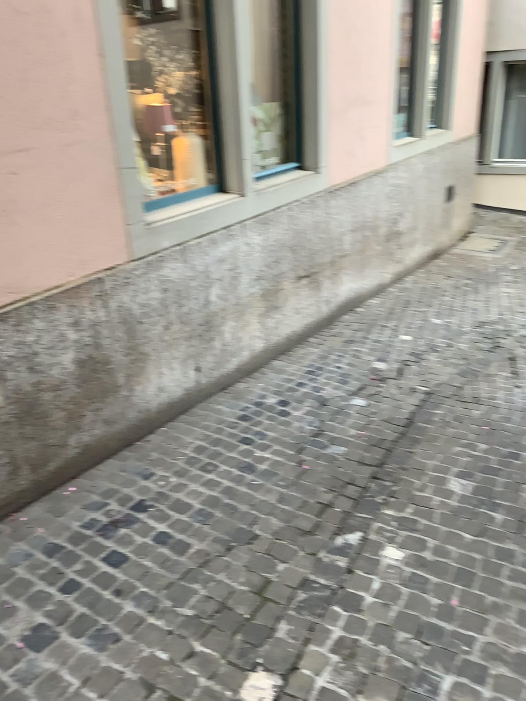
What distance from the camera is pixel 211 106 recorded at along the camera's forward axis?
3611 mm

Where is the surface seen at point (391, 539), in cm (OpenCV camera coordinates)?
(54, 82, 244)

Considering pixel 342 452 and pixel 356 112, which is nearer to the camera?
pixel 342 452

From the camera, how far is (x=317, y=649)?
1.92m

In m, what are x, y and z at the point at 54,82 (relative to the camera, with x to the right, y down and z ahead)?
(-0.84, -1.05, 2.36)

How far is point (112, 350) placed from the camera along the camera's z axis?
2863mm

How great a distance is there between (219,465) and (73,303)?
1.08 m

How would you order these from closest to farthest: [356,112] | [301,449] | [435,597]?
[435,597] < [301,449] < [356,112]

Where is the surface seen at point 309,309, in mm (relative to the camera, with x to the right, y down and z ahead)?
(370, -259, 4527)

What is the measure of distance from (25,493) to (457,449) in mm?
2191

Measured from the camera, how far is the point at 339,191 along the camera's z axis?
4684 millimetres

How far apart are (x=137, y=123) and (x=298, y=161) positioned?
1696 mm

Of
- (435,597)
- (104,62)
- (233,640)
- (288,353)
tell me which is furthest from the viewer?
(288,353)

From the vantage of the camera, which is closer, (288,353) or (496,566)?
(496,566)

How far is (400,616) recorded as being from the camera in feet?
6.73

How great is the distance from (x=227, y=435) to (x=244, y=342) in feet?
2.51

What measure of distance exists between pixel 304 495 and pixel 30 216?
1.73 meters

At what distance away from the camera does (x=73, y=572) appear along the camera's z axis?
2.22 meters

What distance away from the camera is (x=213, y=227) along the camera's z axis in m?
3.41

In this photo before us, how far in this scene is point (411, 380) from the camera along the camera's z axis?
4.07 metres

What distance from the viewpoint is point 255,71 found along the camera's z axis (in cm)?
416

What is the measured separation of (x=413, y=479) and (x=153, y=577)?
1.36 metres
